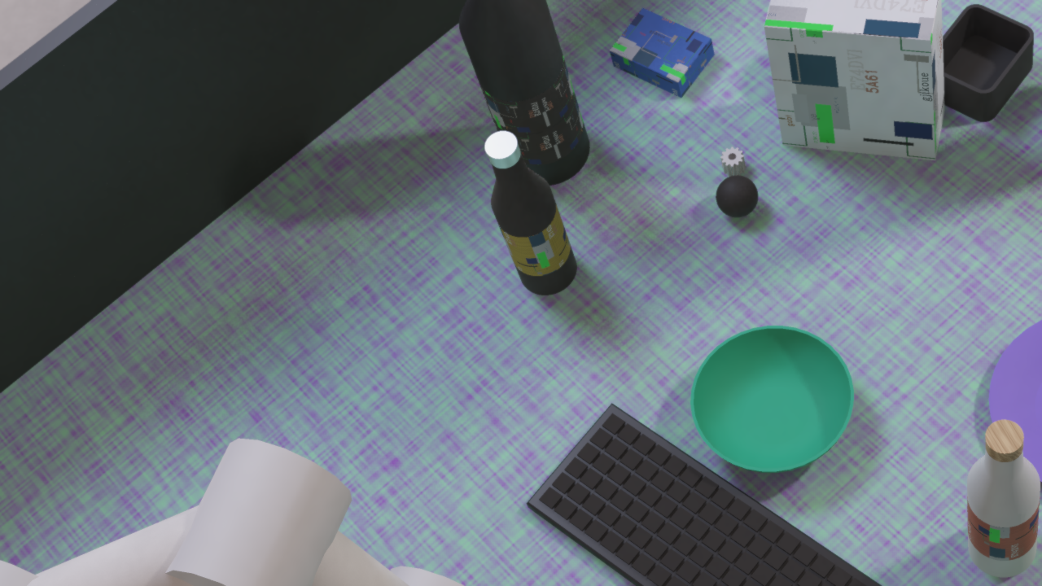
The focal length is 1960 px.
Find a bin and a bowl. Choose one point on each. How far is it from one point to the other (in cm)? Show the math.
Bin: pixel (984, 61), depth ≈ 201.7 cm
Bowl: pixel (772, 399), depth ≈ 187.6 cm
Difference in the image plane ≈ 41.4 cm
Depth difference = 201.7 − 187.6 = 14.1 cm
Total distance = √(difference in the image plane² + depth difference²) = √(41.4² + 14.1²) = 43.7 cm
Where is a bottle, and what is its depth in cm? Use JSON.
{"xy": [1003, 504], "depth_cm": 162.1}
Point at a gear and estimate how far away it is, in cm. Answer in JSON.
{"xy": [733, 162], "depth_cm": 199.6}
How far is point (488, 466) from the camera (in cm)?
190.6
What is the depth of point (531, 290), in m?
1.991
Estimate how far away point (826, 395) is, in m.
1.858
